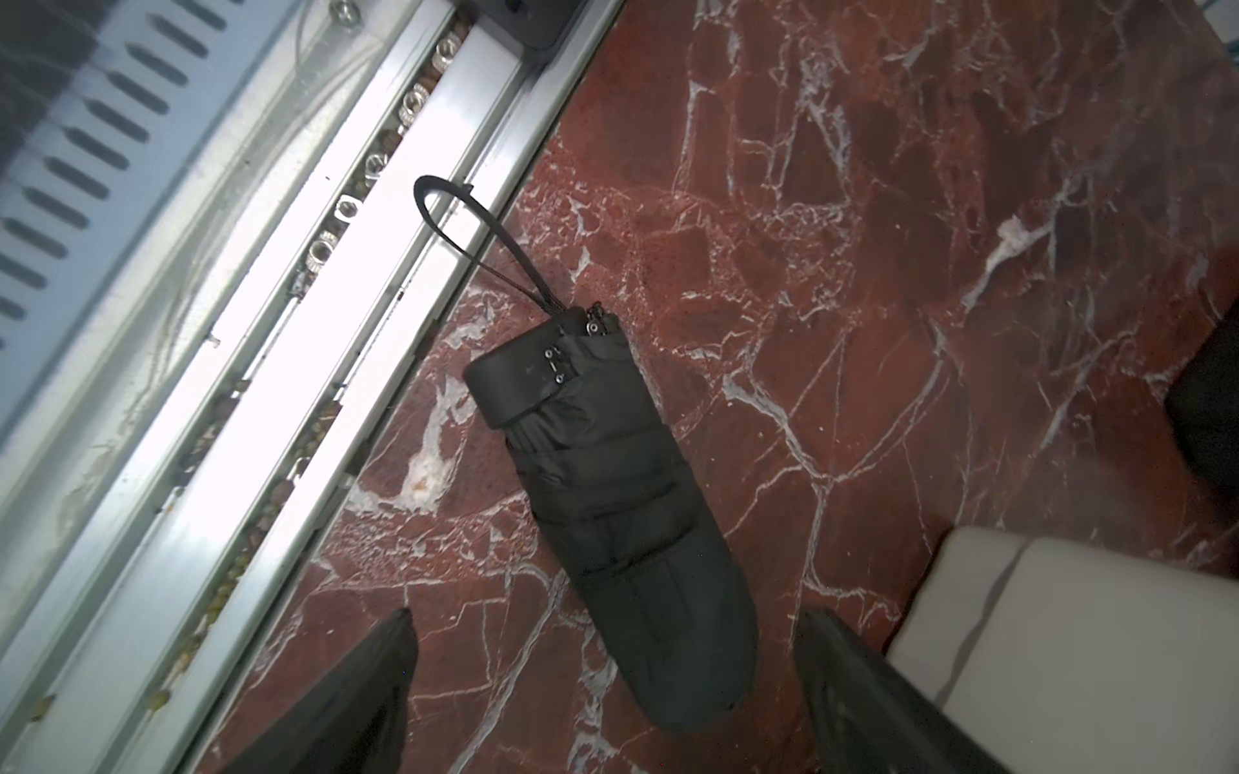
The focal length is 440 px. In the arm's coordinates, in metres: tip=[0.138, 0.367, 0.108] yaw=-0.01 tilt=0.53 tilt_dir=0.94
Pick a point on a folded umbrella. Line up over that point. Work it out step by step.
Folded umbrella: pixel (616, 509)
Where the gripper would land: (554, 526)
Offset right in the picture ≈ 0.021 m
Offset up in the picture ≈ 0.006 m
Picture right, in the arm's axes = (cos(yaw), sin(yaw)) = (cos(-0.01), sin(-0.01)) = (1.000, -0.010)
Picture up, in the arm's axes = (-sin(yaw), cos(yaw)) = (0.010, 1.000)
Move = offset right * picture right + offset up * picture up = 0.021 * (1.000, -0.010) + 0.006 * (0.010, 1.000) = (0.021, 0.006) m
Goal = tip + move = (0.138, 0.367) + (0.021, 0.006) = (0.159, 0.373) m
Distance to move = sqrt(0.021^2 + 0.006^2) = 0.022 m
Lined up before the move (within 0.02 m)? 0.022 >= 0.02, so no
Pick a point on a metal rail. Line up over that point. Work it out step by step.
Metal rail: pixel (375, 282)
Where the gripper would land: (554, 526)
Offset right in the picture ≈ -0.063 m
Offset up in the picture ≈ 0.083 m
Picture right, in the arm's axes = (cos(yaw), sin(yaw)) = (cos(-0.01), sin(-0.01)) = (1.000, -0.010)
Picture up, in the arm's axes = (-sin(yaw), cos(yaw)) = (0.010, 1.000)
Move = offset right * picture right + offset up * picture up = -0.063 * (1.000, -0.010) + 0.083 * (0.010, 1.000) = (-0.062, 0.084) m
Goal = tip + move = (0.138, 0.367) + (-0.062, 0.084) = (0.076, 0.451) m
Distance to move = sqrt((-0.062)^2 + 0.084^2) = 0.104 m
Lined up before the move (within 0.02 m)? 0.104 >= 0.02, so no
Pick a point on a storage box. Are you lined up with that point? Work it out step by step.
Storage box: pixel (1074, 636)
Where the gripper would land: (554, 526)
Offset right in the picture ≈ 0.203 m
Offset up in the picture ≈ -0.048 m
Picture right, in the arm's axes = (cos(yaw), sin(yaw)) = (cos(-0.01), sin(-0.01)) = (1.000, -0.010)
Picture up, in the arm's axes = (-sin(yaw), cos(yaw)) = (0.010, 1.000)
Move = offset right * picture right + offset up * picture up = 0.203 * (1.000, -0.010) + (-0.048) * (0.010, 1.000) = (0.203, -0.050) m
Goal = tip + move = (0.138, 0.367) + (0.203, -0.050) = (0.341, 0.317) m
Distance to move = sqrt(0.203^2 + (-0.050)^2) = 0.209 m
Lined up (within 0.02 m)? 0.209 >= 0.02, so no
